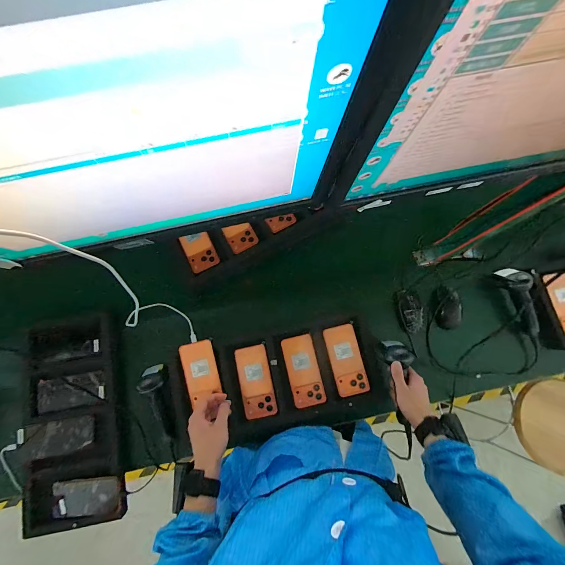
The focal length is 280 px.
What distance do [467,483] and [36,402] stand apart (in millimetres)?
920

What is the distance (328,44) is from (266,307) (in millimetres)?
631

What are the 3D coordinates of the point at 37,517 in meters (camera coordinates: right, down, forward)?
(-0.550, 0.527, 0.623)

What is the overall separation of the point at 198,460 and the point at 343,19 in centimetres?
56.5

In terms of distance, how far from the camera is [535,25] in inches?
5.57

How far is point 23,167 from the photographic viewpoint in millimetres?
164

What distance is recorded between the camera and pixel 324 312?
2.306 ft

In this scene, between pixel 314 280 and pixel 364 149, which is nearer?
pixel 364 149

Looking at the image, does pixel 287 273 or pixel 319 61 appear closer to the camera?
pixel 319 61

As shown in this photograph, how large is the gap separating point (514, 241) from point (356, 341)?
482 mm

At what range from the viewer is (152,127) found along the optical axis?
0.513 ft

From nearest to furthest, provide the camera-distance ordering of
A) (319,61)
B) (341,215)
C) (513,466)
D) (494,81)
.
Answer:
(319,61) → (494,81) → (341,215) → (513,466)

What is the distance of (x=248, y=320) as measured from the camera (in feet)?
2.369

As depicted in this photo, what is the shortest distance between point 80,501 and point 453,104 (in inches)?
38.27

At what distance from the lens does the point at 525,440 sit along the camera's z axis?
0.948 metres

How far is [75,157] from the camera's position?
0.164 meters

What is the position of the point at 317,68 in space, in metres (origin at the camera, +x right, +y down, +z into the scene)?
(0.017, -0.107, 0.138)

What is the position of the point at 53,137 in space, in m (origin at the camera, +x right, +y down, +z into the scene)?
(-0.123, -0.078, 0.149)

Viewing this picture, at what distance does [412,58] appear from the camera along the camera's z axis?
14.4cm

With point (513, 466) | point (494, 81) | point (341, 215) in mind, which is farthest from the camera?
point (513, 466)

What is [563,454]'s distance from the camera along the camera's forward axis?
0.920 m

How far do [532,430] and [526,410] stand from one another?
0.216ft

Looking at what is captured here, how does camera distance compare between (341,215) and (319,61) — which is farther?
(341,215)
